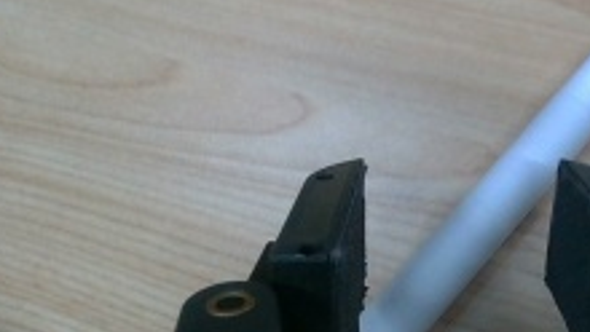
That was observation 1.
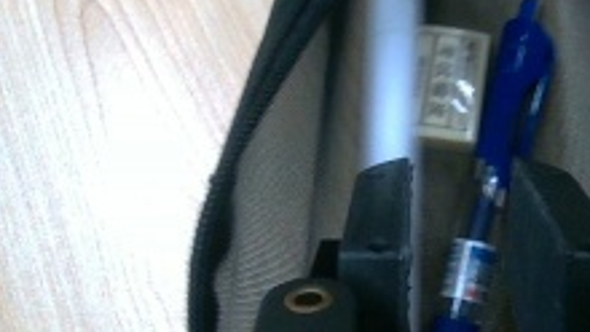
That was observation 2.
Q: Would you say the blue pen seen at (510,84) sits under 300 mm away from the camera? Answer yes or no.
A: yes
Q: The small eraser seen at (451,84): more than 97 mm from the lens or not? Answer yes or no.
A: yes
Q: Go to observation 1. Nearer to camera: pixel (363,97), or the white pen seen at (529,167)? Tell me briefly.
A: The white pen seen at (529,167) is closest.
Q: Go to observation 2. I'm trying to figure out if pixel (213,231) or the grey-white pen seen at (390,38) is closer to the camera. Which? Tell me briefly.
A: Closer: pixel (213,231)
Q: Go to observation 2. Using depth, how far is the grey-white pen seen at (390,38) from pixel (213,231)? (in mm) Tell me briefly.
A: roughly 83 mm
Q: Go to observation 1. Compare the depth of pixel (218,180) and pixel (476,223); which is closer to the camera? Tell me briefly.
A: Pixel (476,223) is the nearer one.
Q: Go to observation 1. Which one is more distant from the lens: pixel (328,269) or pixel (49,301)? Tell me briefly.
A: That's pixel (49,301).
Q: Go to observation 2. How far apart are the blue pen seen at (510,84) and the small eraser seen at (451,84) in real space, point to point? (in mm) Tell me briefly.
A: It's about 17 mm.
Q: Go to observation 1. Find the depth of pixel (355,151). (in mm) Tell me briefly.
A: Approximately 144 mm.
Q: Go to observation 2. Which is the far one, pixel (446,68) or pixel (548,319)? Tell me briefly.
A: Pixel (446,68) lies farther out.
